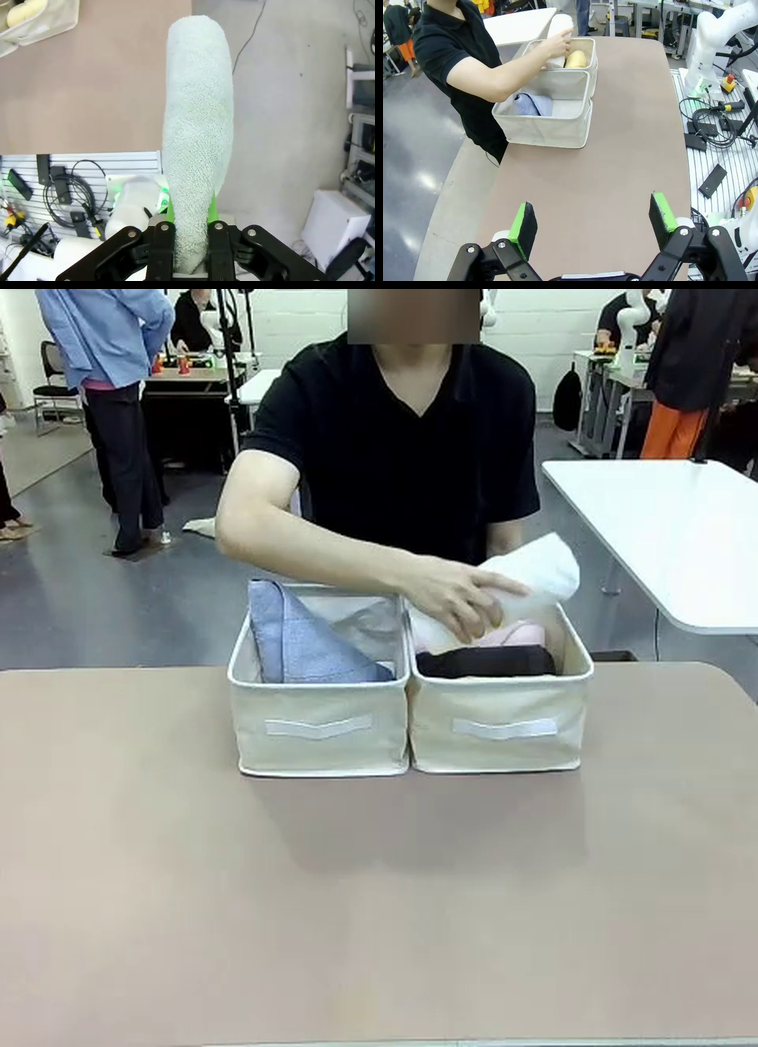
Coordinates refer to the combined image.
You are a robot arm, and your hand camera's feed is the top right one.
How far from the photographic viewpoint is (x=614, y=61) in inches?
17.53

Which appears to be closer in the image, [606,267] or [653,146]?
[606,267]

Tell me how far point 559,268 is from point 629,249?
92 mm

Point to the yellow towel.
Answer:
[577,58]

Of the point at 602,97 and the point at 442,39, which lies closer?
the point at 442,39

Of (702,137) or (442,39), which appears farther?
(702,137)

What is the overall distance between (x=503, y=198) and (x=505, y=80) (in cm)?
17.0

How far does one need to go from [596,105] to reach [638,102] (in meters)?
0.078

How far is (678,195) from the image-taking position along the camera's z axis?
265mm

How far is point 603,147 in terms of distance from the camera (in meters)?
0.331

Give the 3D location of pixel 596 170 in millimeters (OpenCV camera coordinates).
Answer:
(45, 37, 312)

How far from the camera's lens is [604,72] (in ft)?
1.406

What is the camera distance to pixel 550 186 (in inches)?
12.09

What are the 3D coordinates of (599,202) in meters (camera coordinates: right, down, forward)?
(0.046, 0.079, 0.282)

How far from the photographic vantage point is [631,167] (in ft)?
0.998

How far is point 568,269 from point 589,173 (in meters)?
0.141

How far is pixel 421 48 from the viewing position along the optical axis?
8.97 inches

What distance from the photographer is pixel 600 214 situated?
273 millimetres
